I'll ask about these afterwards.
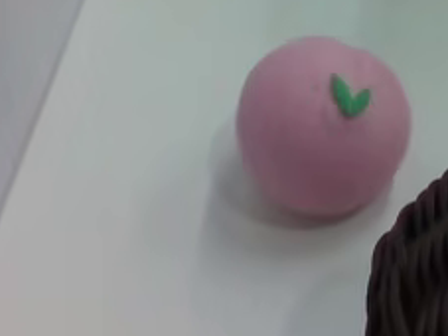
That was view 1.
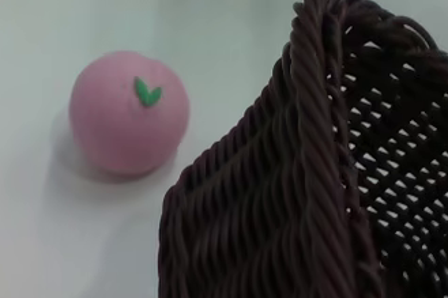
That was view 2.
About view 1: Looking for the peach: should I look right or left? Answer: right
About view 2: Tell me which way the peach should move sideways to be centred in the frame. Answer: right
